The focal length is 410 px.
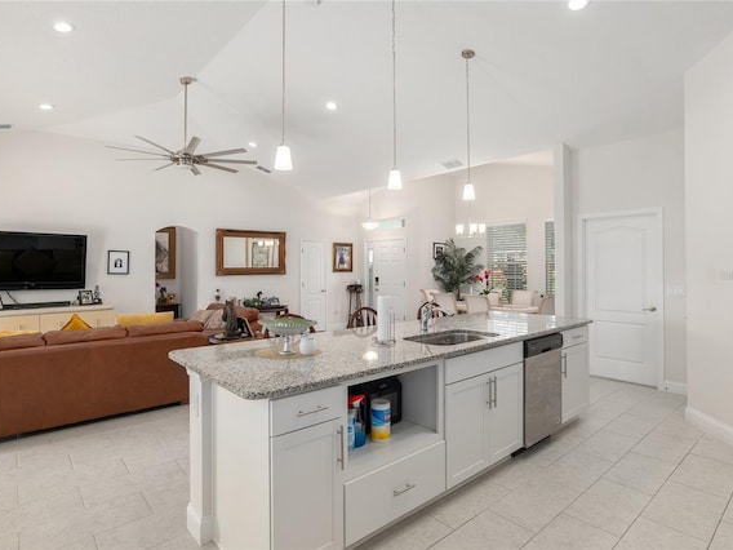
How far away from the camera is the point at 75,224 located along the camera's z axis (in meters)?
6.23

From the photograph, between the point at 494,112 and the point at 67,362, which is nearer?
the point at 67,362

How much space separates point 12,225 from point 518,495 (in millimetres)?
7180

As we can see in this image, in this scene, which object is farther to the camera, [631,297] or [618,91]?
[631,297]

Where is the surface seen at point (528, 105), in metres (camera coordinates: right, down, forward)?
(1.74, -1.83, 4.48)

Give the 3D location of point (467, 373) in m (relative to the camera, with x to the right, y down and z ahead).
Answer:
(0.61, 0.59, 2.49)

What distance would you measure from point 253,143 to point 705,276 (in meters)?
5.93

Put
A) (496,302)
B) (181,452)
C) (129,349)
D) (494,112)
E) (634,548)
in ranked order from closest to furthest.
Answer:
(634,548) < (181,452) < (129,349) < (494,112) < (496,302)

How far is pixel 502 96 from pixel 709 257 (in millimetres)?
2407

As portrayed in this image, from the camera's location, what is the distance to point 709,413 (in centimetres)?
355

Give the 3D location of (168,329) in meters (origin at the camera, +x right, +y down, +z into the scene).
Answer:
(-1.98, 0.55, 4.01)

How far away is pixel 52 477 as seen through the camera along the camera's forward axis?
2672 millimetres

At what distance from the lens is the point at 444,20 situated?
11.3 feet

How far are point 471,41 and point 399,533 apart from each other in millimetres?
3789

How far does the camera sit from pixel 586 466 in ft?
9.54

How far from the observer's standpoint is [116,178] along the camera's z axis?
6.58m

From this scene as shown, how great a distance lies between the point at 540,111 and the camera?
4571 millimetres

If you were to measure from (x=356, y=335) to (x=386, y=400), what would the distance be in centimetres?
71

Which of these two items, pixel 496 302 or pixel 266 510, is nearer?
pixel 266 510

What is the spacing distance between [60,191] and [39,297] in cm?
163

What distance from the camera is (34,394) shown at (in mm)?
3265

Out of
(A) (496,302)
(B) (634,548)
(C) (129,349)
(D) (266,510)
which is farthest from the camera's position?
(A) (496,302)

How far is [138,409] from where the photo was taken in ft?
12.6
